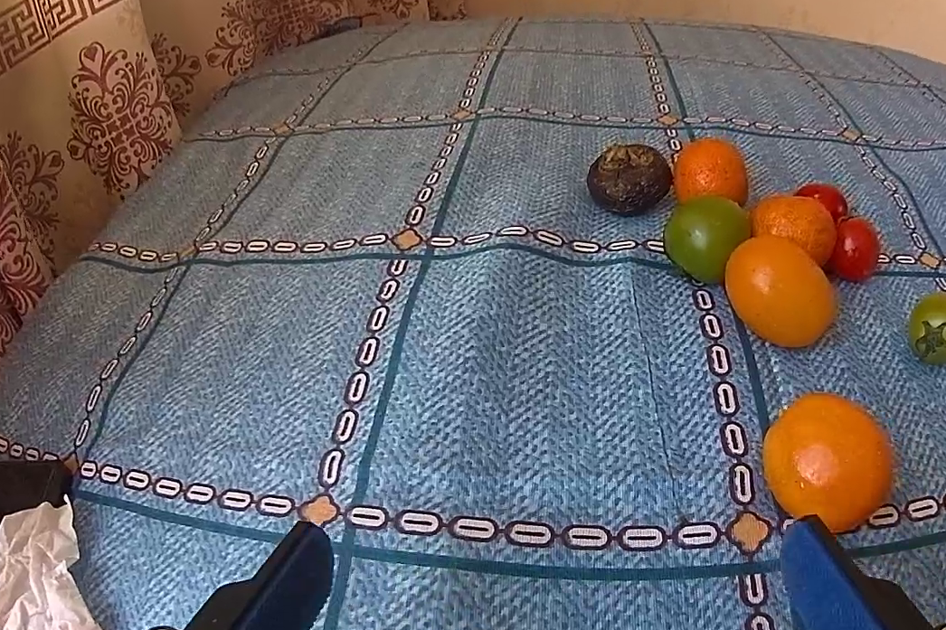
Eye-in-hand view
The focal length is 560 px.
Which would be the incorrect pick if the instruction was 'take the one on the right in this view', the green tomato at x=941, y=321 or the green fruit at x=704, y=231?

The green fruit

If this image were displayed mirrored, would the green fruit at x=704, y=231 show up on the left or right half?

Left

